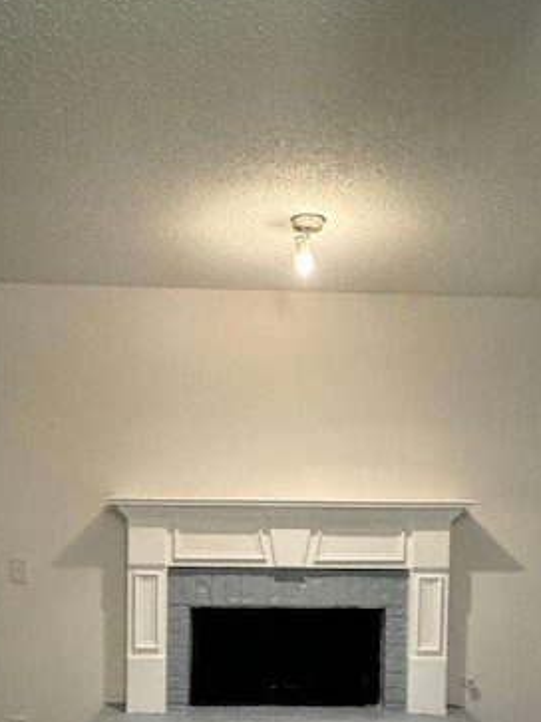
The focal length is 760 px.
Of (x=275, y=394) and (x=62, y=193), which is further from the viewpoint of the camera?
(x=275, y=394)

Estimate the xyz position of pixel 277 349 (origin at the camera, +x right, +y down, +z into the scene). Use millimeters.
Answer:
(34, -26, 3940)

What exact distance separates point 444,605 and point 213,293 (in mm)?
1931

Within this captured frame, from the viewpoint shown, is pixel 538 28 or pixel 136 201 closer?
pixel 538 28

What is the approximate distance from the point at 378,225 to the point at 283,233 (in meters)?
0.37

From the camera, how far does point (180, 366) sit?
3.89 metres

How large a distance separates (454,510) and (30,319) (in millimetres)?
2286

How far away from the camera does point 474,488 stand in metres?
3.86

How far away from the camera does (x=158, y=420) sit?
3.84 m

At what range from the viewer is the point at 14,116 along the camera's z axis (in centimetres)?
229

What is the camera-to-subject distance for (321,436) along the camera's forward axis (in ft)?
12.7

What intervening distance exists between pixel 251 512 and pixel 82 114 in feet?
6.48

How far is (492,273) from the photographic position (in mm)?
3652

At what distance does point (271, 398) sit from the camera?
3.89 meters

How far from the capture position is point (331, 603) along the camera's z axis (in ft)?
11.9

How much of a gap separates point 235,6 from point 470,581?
9.51 feet

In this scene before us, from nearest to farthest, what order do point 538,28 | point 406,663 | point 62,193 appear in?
point 538,28, point 62,193, point 406,663

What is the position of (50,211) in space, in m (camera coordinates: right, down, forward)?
(-0.81, -0.51, 2.98)

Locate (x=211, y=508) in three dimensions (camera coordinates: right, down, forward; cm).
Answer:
(-28, 72, 361)

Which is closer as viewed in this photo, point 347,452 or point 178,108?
point 178,108

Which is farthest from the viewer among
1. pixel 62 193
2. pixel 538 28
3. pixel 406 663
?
pixel 406 663

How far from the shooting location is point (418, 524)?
3.69 metres

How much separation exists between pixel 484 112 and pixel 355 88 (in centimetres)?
37
